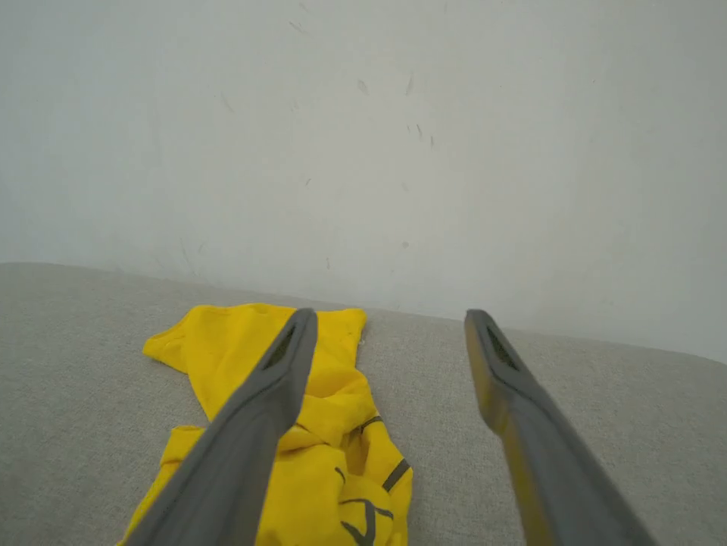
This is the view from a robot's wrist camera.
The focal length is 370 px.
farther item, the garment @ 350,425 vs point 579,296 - point 579,296
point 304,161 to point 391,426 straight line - 41.5 centimetres
